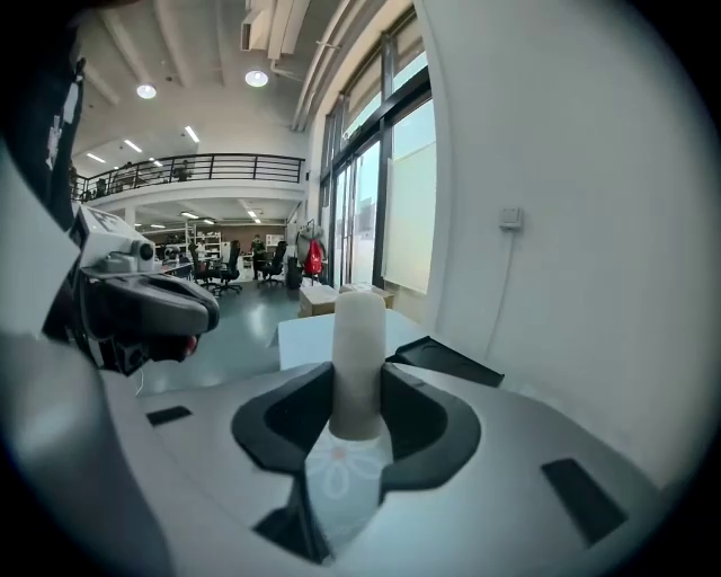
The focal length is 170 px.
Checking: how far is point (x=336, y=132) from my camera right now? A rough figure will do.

2.8 m

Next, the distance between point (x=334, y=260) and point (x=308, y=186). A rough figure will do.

2.0 m

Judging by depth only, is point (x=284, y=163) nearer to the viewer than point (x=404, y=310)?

No

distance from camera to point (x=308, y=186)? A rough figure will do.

3.5 m

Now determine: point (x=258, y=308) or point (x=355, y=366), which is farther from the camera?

Point (x=258, y=308)

